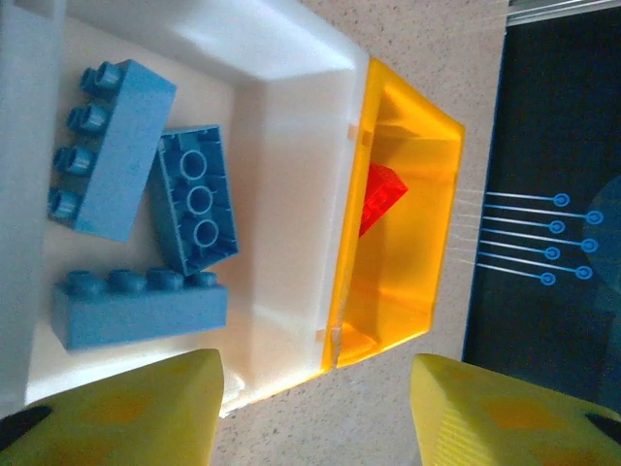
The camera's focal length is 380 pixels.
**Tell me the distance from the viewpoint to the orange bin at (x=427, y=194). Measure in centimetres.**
25.7 centimetres

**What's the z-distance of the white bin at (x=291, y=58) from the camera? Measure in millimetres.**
157 millimetres

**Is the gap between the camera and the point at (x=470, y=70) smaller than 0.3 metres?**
No

